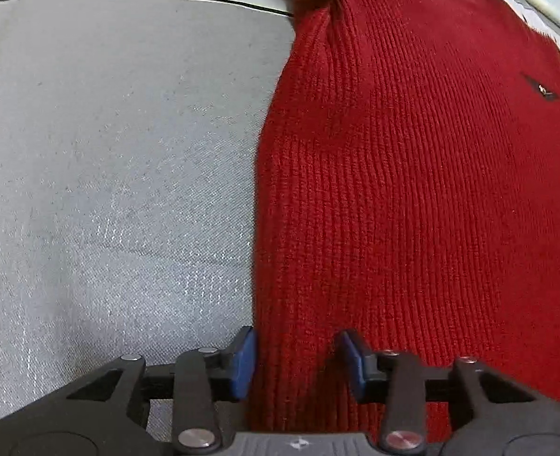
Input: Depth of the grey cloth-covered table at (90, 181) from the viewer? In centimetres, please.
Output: Roughly 14.3 cm.
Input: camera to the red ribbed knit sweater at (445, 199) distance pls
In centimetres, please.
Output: The red ribbed knit sweater at (445, 199) sits about 18.6 cm away.
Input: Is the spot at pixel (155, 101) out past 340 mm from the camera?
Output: no
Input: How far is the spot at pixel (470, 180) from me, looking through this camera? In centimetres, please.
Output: 19.7 cm from the camera.
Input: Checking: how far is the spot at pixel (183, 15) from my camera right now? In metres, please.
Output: I'd say 0.184 m.
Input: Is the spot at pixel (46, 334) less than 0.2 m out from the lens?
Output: yes
